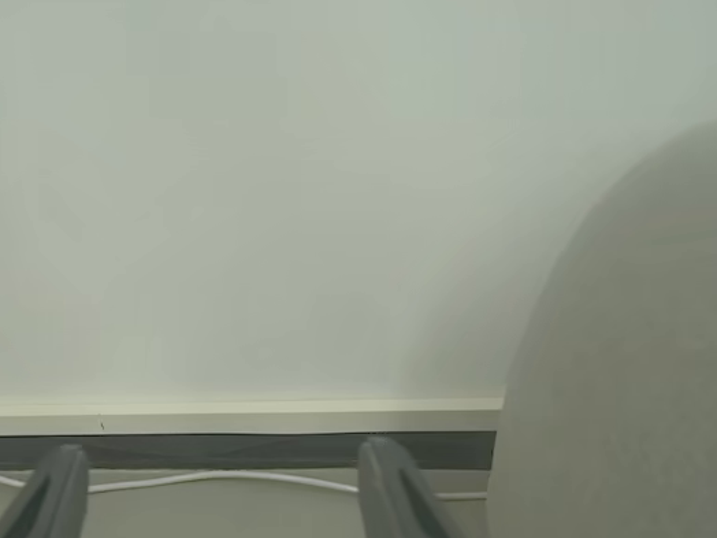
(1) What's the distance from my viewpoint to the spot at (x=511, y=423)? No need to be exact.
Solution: It's 15 inches away.
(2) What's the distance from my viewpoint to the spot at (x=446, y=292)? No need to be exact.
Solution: It's 21 inches away.
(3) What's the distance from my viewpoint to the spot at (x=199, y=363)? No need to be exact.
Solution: It's 22 inches away.
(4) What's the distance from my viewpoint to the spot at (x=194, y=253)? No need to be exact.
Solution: It's 20 inches away.
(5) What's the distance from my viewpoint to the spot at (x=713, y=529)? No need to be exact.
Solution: It's 8 inches away.
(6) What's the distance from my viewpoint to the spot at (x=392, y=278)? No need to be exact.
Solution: It's 21 inches away.
